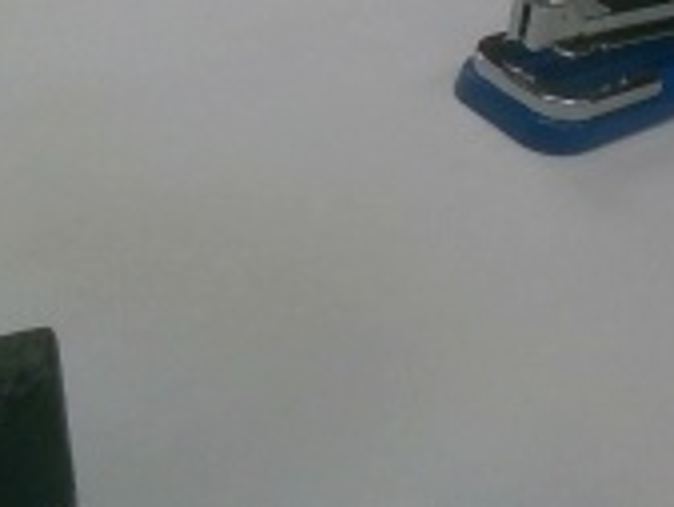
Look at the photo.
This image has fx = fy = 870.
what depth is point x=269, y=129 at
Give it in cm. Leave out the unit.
28.3
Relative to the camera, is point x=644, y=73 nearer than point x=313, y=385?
nope
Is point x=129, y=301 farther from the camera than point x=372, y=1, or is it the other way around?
point x=372, y=1
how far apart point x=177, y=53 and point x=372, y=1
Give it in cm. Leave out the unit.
8.8
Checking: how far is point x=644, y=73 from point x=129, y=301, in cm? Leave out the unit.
18.5
